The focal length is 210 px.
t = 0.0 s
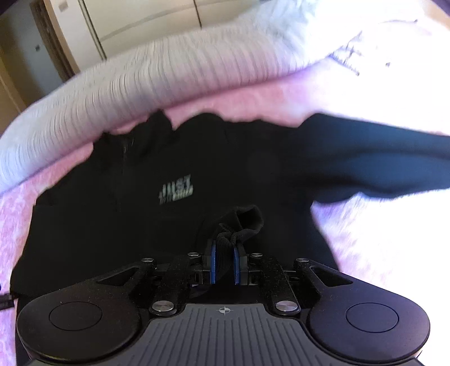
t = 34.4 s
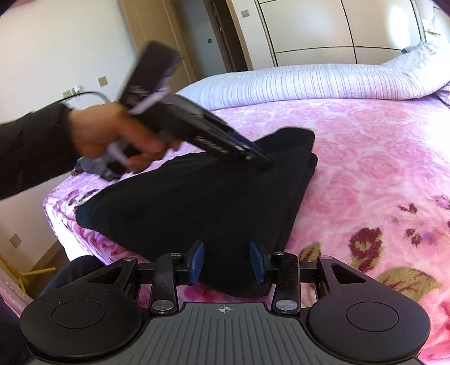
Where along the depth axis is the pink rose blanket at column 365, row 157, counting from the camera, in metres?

0.291 meters

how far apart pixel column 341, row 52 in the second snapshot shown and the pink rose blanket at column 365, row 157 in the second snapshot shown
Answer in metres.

2.071 meters

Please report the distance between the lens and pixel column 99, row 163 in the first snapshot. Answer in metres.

0.362 meters

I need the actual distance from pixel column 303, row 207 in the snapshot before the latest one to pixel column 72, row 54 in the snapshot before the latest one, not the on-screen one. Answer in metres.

2.096 meters

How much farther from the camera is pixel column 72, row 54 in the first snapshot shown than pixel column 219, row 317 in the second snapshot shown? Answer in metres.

1.121 meters

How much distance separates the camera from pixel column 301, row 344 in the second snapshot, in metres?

0.040 meters

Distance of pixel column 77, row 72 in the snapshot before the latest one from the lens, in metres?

1.319 meters

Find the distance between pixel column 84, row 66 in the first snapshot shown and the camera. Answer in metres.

1.310 meters

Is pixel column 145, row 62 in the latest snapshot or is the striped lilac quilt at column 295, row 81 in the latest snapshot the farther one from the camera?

the striped lilac quilt at column 295, row 81 in the latest snapshot

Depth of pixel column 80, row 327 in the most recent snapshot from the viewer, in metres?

0.039 meters

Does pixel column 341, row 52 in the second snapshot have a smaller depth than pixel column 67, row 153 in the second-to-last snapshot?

no

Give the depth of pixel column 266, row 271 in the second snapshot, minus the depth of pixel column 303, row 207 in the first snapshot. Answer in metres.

-0.148 meters

